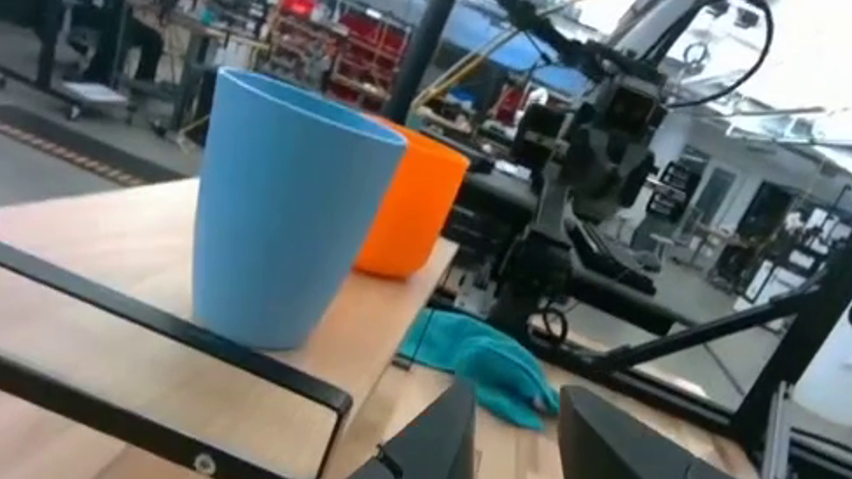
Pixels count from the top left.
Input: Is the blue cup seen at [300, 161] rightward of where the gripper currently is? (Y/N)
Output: N
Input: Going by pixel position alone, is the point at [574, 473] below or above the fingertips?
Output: below
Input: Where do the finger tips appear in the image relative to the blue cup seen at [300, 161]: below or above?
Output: below
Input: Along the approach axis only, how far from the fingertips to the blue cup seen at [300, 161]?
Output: 11.5 cm
